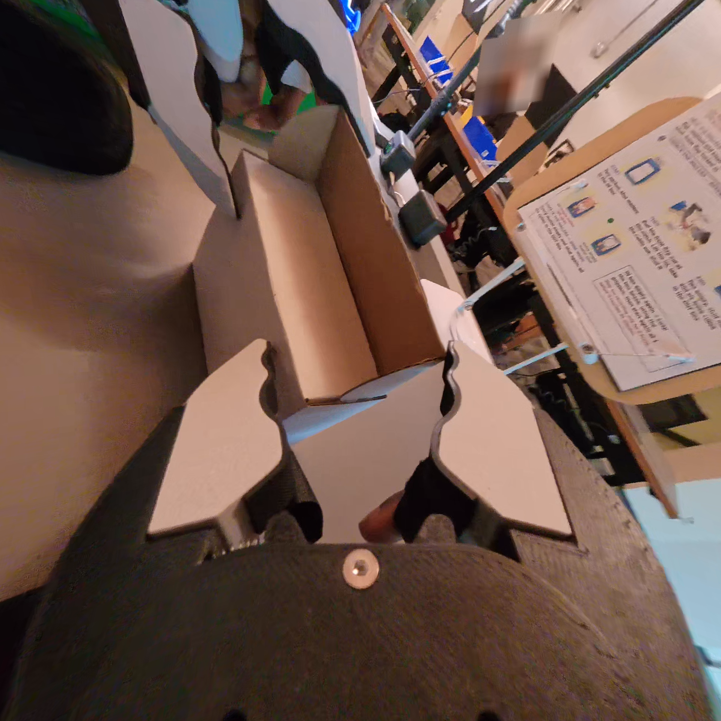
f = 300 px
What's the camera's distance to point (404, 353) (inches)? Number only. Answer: 5.7
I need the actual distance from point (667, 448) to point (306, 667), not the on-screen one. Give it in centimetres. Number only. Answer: 578.0
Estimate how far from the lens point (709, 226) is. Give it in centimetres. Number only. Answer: 33.5
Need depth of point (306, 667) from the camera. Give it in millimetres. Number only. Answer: 40
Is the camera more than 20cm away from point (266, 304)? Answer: no
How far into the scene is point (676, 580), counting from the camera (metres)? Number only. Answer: 3.185
